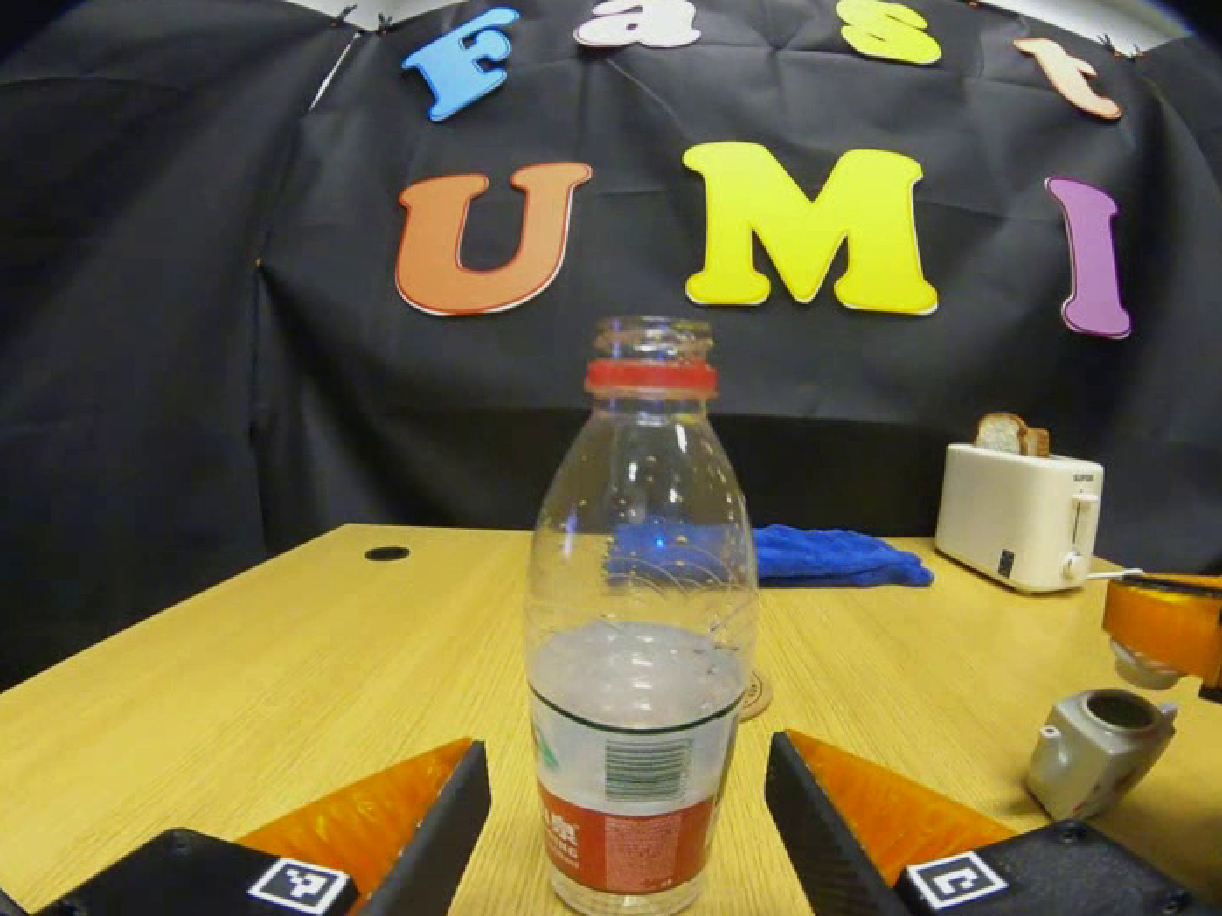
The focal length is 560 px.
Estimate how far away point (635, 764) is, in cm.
12.1
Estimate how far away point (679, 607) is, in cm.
11.5
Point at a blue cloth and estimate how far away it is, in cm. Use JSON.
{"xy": [805, 556], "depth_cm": 53.0}
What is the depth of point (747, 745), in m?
0.270
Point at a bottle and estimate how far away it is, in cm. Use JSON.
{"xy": [642, 548], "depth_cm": 11.3}
